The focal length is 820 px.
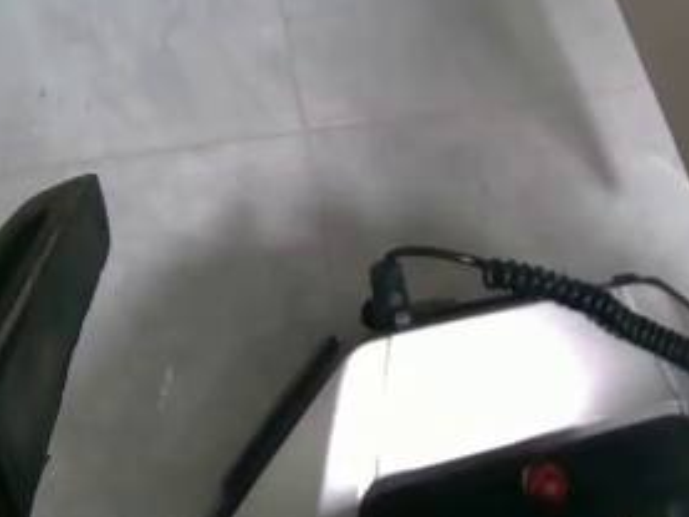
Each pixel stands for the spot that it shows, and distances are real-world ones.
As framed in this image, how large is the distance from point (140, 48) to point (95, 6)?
0.183 ft

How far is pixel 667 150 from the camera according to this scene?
875 millimetres

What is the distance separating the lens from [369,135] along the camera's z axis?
80.2 centimetres

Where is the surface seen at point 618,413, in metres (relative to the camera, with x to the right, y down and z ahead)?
(0.190, 0.108, 0.563)

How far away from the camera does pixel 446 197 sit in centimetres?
81.6

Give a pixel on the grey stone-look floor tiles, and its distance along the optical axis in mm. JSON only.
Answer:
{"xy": [58, 3], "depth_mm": 739}

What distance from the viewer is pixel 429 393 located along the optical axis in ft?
1.750

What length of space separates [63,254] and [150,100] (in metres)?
0.612

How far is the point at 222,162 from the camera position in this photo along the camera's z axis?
76.5 cm

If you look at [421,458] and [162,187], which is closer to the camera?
[421,458]

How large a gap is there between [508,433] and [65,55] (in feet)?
1.682

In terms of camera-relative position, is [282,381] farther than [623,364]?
Yes

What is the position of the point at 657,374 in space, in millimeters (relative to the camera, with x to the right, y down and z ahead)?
(221, 81, 570)

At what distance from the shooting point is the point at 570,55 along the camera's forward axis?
2.825 feet

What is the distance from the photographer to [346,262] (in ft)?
2.578

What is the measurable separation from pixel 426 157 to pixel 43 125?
36.5 centimetres

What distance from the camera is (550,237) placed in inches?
33.00
